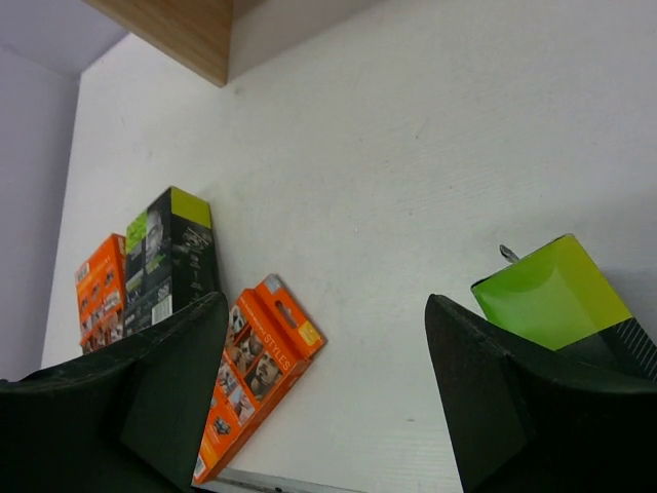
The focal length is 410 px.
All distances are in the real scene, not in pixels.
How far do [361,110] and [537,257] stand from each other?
0.26m

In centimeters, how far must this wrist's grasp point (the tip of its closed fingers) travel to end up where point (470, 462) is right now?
7.2

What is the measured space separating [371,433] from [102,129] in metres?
0.71

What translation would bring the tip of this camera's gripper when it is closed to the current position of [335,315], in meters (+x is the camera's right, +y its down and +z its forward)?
(0.011, 0.045, 0.216)

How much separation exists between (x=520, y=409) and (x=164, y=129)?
2.077ft

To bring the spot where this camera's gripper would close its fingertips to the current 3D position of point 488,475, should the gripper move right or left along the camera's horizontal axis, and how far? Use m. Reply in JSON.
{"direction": "right", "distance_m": 0.039}

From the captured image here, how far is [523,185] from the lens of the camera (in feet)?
0.96

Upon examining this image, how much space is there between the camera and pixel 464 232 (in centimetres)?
31.2

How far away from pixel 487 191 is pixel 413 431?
0.19 metres

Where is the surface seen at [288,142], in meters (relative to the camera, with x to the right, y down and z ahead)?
(-0.041, -0.113, 0.444)

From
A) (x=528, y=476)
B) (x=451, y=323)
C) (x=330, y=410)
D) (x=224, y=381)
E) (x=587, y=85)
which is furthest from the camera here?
(x=224, y=381)

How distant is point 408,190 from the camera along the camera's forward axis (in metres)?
0.35

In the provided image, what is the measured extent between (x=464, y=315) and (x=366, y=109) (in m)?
0.32

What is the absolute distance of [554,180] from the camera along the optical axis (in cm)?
28.2

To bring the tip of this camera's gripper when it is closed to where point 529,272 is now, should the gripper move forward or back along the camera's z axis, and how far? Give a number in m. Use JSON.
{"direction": "forward", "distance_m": 0.039}

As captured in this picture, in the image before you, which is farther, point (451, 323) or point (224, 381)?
point (224, 381)

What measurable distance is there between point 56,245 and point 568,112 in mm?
862

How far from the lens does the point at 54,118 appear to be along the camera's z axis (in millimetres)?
824

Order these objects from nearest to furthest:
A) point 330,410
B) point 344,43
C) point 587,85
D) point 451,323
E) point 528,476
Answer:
point 528,476
point 451,323
point 587,85
point 330,410
point 344,43

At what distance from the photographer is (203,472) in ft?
1.27

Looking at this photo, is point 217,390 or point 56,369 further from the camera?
point 217,390

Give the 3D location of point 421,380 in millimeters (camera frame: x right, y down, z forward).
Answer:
(73, 104, 309)

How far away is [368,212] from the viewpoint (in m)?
0.37

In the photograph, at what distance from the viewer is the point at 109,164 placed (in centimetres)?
68.8

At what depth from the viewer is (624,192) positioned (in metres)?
0.26

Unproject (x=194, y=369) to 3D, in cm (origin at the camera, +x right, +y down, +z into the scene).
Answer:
(-3.7, 3.5, 11.4)

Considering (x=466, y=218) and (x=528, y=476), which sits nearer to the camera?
(x=528, y=476)
